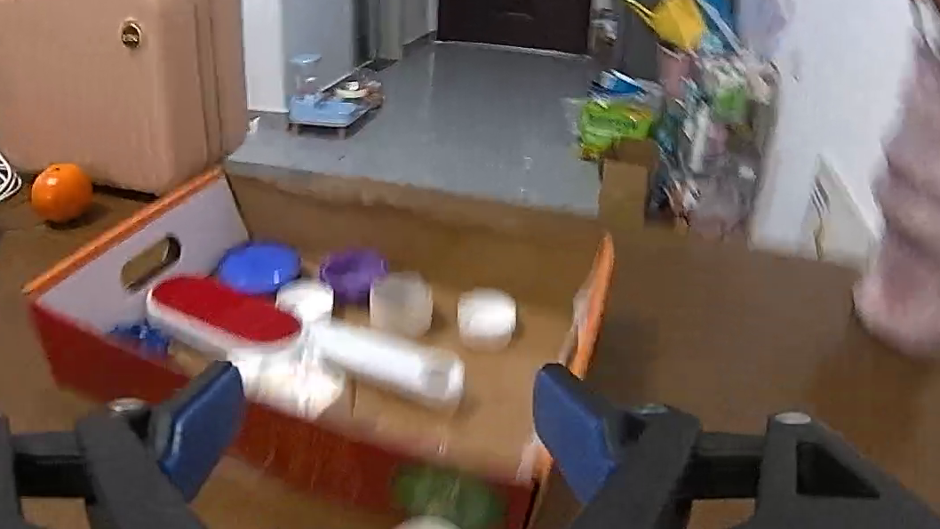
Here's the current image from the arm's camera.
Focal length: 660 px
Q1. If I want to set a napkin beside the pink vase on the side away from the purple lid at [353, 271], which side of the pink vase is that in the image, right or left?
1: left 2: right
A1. 2

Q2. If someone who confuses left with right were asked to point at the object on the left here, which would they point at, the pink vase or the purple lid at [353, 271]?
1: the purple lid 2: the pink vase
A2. 2

